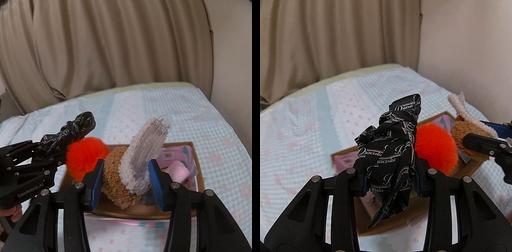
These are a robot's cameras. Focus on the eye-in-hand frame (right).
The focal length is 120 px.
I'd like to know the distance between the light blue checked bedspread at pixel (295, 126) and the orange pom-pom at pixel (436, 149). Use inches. Around 20.9 inches, point to point.
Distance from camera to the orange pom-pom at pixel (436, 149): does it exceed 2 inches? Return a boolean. True
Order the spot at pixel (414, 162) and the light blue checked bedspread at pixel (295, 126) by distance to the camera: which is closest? The spot at pixel (414, 162) is closer to the camera.
